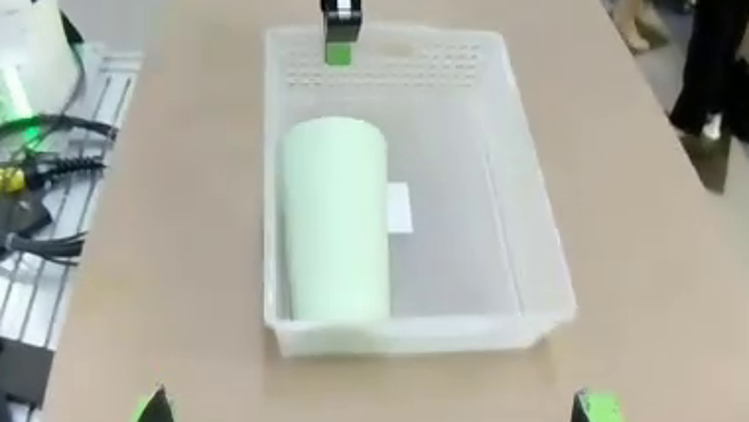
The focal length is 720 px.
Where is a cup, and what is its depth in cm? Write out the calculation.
Location: (336, 215)
Opposite edges: (285, 221), (387, 219)
Span in pixels = sqrt((387 - 285)^2 + (221 - 219)^2) = 102 px
Real span ≈ 7.2 cm
Depth = focal length * real span / span in pixels = 720 * 7.2 / 102 = 50.8 cm
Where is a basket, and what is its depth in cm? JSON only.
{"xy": [527, 225], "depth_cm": 55.9}
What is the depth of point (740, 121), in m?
2.21
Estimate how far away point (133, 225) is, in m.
0.58
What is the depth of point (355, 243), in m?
0.48
